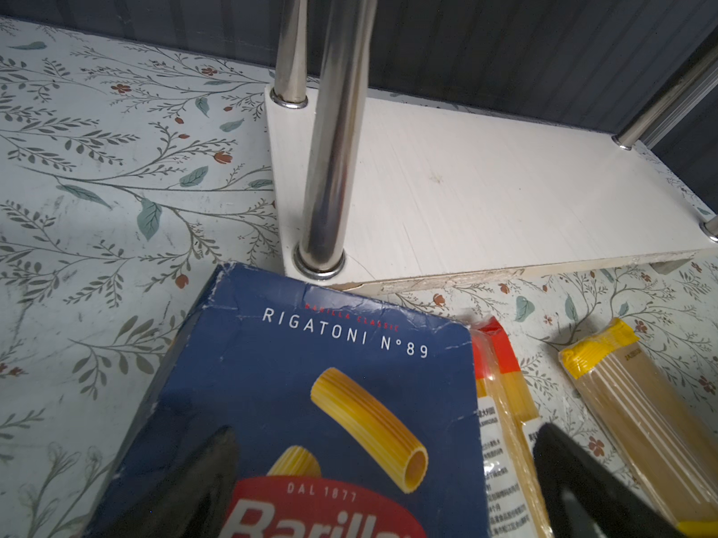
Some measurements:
Of the spot at (191,430) and the spot at (269,228), which sits deeper in the scene?
=> The spot at (269,228)
Of the spot at (276,254) and the spot at (204,83), which sits deeper in the scene?
=> The spot at (204,83)
Of the spot at (48,157) and the spot at (120,29), which sits deeper in the scene?
=> The spot at (120,29)
distance from camera to the spot at (558,342) in millimetres?
=> About 267 millimeters
Length of the straight line joining the spot at (269,228) and the spot at (120,29) in millimetres?
=> About 354 millimeters
